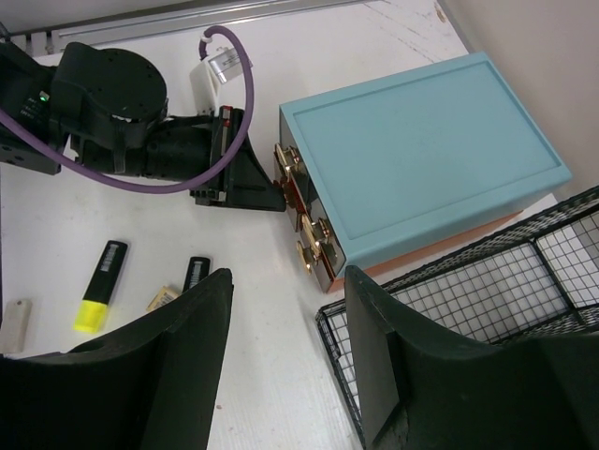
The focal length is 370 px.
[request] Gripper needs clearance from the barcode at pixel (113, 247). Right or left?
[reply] right
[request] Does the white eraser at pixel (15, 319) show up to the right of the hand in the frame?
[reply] No.
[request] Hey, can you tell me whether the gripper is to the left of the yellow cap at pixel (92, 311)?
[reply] No.
